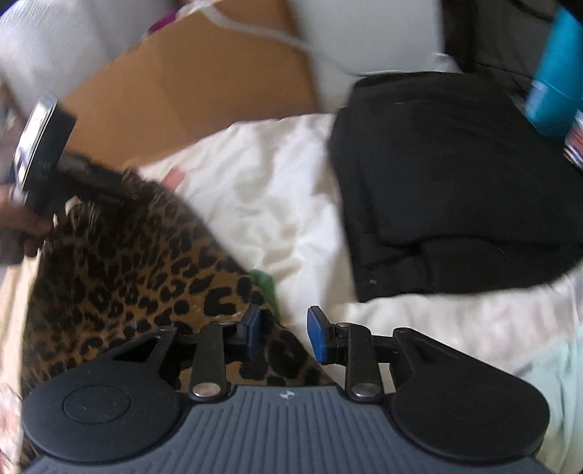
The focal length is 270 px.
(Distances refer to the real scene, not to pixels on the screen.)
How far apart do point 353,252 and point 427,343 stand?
0.132m

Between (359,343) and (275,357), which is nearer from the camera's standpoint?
(359,343)

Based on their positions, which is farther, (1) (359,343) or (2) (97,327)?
(2) (97,327)

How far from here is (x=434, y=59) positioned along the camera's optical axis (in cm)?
28.2

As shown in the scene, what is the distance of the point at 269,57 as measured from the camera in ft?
1.021

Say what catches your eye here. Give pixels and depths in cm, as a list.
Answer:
- cardboard sheet (193, 84): 35.9 cm
- folded black garment (456, 182): 17.3 cm
- leopard-print garment (120, 277): 23.9 cm

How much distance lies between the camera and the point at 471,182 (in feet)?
0.558

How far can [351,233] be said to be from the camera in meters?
0.212

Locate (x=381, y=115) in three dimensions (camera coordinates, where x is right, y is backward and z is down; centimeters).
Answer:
(9.7, -24.5, -13.7)

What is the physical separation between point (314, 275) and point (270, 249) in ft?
0.163

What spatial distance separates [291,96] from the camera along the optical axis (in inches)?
14.21

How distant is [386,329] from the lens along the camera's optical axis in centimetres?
16.7

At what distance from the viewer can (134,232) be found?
0.860ft

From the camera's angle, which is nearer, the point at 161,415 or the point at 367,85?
the point at 161,415

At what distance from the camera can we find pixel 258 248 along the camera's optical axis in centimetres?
22.5

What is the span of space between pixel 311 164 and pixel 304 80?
0.554ft

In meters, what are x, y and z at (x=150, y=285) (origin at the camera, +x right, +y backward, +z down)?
(-0.127, -0.224, 0.035)

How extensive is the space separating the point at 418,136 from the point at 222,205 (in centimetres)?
20.4
